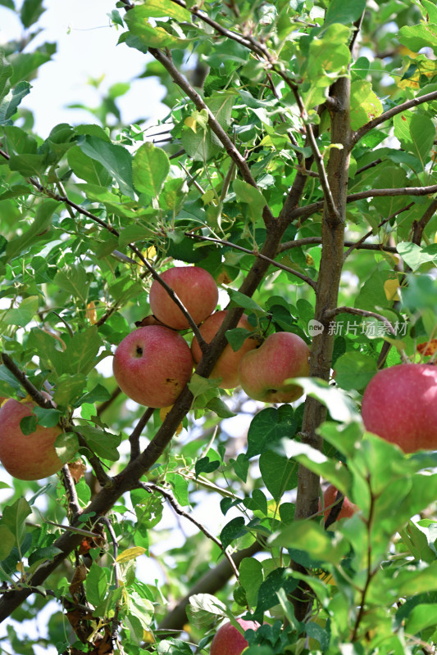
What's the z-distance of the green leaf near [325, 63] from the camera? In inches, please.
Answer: 32.9 in
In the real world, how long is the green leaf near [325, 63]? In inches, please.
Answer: 2.8 in
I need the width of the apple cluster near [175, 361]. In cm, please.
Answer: 19.2 cm
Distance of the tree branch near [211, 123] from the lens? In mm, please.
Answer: 976 mm
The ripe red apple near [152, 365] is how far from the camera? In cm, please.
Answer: 109.1 cm
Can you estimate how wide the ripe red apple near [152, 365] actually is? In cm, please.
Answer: 8.4 cm
